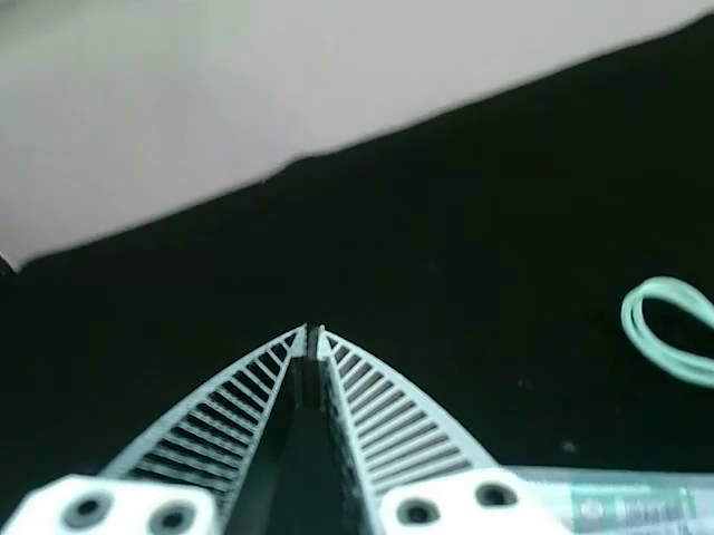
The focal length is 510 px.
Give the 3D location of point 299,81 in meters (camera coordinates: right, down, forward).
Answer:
(-0.044, -0.173, 0.488)

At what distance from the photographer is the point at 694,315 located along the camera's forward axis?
0.928ft

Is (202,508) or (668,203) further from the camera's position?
(668,203)

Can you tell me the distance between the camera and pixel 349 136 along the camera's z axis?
522 millimetres

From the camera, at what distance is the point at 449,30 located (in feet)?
1.493

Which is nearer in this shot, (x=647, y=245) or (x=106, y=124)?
(x=647, y=245)

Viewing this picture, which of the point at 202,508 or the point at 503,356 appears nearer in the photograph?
the point at 202,508

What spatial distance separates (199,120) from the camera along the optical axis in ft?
1.686

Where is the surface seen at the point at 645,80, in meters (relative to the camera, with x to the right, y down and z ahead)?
(0.248, -0.150, 0.421)

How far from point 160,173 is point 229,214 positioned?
14.0cm

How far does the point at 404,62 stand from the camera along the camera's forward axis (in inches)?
18.77

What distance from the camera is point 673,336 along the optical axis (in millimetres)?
279

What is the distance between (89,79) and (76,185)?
0.122 m

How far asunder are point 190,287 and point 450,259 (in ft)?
0.668

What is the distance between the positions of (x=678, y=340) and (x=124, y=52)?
48.0 cm

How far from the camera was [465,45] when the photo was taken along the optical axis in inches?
18.35

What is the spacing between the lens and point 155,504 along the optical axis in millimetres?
72
